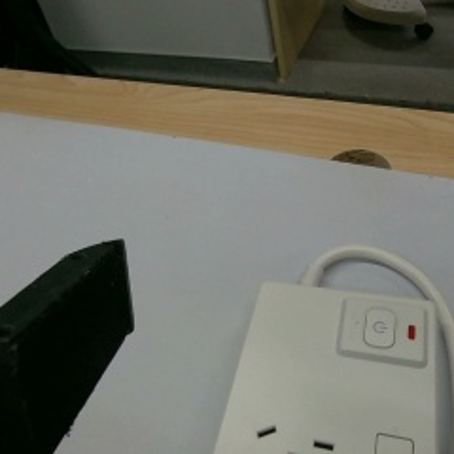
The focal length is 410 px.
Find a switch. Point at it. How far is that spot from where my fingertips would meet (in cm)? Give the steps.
Where the fingertips would meet: at (313, 250), depth ≈ 11.2 cm
Switch: at (381, 318), depth ≈ 18.7 cm
Forward = object depth − fingertip depth = 18.7 − 11.2 = 7.5 cm
Right of the fingertips ≈ 3.7 cm
Down from the fingertips ≈ 3.5 cm
Total distance = √(forward² + right² + down²) = √(7.5² + 3.7² + 3.5²) = 9.1 cm
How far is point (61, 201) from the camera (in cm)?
30.6
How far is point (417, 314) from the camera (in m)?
0.19
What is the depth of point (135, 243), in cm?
27.0
